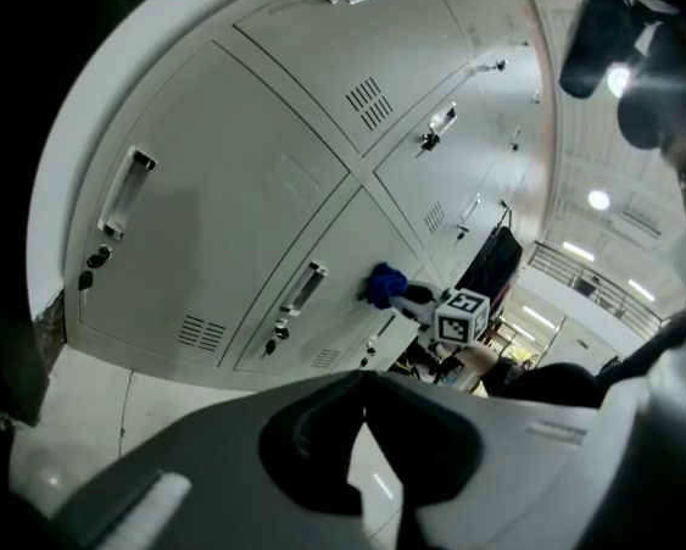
Does the spot at pixel (438, 279) sit beyond the 90 centimeters mark from the camera?
Answer: No.
Does the spot at pixel (392, 165) sit beyond the 50 centimeters mark from the camera?
Answer: No.
Does the spot at pixel (439, 155) sit beyond the 20 centimeters mark from the camera?
Answer: Yes.
Does the spot at pixel (206, 394) sit beyond the 16 centimeters mark from the camera?
Answer: Yes.
